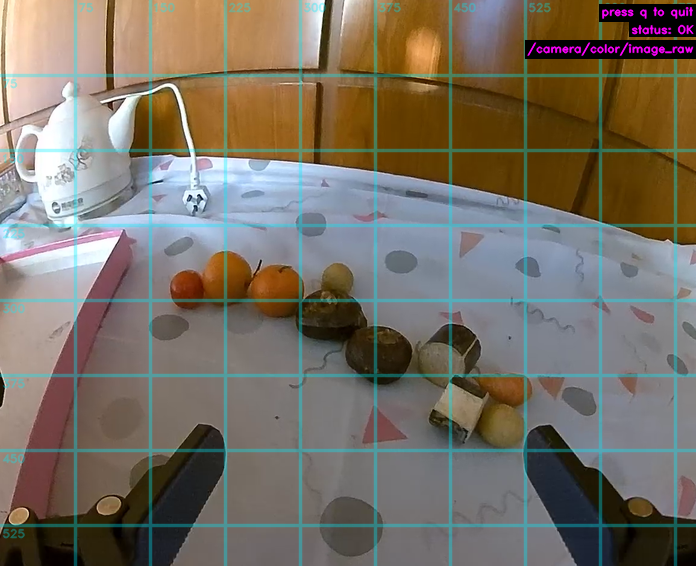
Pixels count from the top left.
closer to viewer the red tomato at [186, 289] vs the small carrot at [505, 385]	small carrot
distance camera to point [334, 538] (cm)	14.0
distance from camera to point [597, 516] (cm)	5.3
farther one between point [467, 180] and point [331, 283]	point [467, 180]
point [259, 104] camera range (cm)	46.9
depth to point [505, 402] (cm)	20.5
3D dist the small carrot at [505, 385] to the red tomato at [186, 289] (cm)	23.1
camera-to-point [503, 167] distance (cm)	46.1
